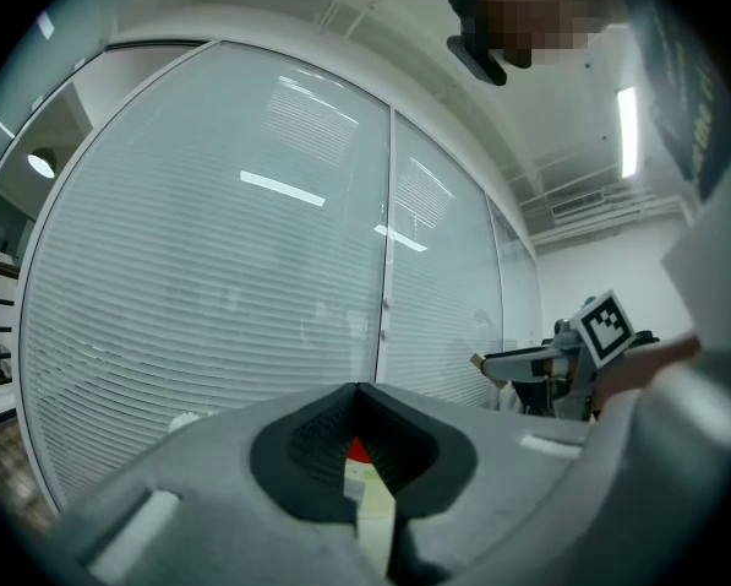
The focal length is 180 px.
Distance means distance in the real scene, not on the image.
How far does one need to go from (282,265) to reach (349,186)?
0.363 m

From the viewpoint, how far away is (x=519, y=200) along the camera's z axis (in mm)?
2431

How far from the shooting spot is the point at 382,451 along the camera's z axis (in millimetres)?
72

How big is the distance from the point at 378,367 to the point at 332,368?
0.145 m

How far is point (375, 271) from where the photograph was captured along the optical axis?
582 millimetres

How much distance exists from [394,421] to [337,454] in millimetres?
37

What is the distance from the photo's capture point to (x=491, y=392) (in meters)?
0.965

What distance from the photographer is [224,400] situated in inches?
12.14

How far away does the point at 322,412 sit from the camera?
6.8 cm

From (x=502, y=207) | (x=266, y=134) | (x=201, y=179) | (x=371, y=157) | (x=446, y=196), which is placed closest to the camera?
(x=201, y=179)

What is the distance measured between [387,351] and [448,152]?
1.420 meters

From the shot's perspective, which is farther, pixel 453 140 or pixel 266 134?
pixel 453 140

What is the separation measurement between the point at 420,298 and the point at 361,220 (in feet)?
1.151

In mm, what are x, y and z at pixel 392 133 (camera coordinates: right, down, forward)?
(144, -820, 774)

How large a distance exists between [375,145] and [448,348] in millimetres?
945

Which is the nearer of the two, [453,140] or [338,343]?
[338,343]

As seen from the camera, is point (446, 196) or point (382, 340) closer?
point (382, 340)

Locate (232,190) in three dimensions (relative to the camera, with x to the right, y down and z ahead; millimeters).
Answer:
(-341, -267, 376)

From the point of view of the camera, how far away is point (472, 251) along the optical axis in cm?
99.5

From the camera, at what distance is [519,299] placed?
151.4 centimetres

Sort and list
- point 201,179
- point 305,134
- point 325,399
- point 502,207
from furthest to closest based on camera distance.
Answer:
1. point 502,207
2. point 305,134
3. point 201,179
4. point 325,399

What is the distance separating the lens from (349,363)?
1.604 ft

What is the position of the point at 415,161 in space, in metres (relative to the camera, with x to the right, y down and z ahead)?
(0.267, -0.692, 0.840)
